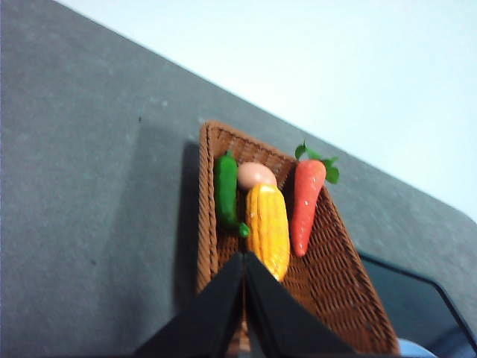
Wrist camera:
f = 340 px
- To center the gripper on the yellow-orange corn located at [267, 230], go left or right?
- Right
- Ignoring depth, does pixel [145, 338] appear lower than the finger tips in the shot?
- Yes
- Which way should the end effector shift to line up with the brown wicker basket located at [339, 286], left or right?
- Right
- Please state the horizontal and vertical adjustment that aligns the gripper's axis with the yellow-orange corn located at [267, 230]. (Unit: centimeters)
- Right by 2.3 centimeters; down by 9.7 centimeters
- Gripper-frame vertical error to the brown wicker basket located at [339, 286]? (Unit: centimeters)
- Down by 16.4 centimeters
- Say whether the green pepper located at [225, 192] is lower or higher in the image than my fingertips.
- Higher
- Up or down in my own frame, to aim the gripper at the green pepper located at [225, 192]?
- Down
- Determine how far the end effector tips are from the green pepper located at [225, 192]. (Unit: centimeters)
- Roughly 25.8 centimeters
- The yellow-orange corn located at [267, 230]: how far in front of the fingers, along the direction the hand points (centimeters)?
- Roughly 19.6 centimeters
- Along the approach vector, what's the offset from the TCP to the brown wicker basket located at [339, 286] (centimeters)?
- Roughly 19.6 centimeters
